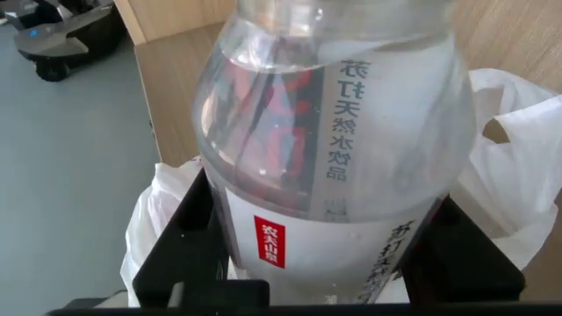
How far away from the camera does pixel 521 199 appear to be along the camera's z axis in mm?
233

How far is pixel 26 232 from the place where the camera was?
3.462 ft

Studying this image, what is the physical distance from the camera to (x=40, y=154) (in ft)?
4.135

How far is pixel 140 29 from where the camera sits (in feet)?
1.709

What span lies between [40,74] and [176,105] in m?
1.521

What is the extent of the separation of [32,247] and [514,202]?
137.0 cm

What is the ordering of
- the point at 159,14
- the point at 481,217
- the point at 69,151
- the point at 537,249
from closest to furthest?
the point at 537,249
the point at 481,217
the point at 159,14
the point at 69,151

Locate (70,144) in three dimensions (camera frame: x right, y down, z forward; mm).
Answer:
(-952, -59, 1291)

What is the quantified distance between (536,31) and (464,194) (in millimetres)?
218

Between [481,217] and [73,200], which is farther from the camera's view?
[73,200]

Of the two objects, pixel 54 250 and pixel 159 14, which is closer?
pixel 159 14

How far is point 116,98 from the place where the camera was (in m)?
1.460

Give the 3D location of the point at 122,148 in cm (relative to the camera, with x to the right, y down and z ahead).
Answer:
(-70.6, -3.8, 127.7)

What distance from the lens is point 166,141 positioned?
0.400 meters

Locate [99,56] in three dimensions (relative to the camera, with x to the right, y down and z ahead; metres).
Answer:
(-1.007, -0.563, 1.585)

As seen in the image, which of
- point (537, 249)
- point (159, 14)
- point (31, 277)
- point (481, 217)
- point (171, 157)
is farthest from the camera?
point (31, 277)

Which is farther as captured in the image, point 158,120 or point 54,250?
point 54,250

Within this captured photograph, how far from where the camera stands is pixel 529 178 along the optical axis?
0.737 ft

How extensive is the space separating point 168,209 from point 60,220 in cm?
117.4

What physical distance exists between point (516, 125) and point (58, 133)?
65.03 inches

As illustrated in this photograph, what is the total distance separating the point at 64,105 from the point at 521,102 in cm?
177.3

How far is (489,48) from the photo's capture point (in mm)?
384

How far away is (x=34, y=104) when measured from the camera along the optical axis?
1.441 metres
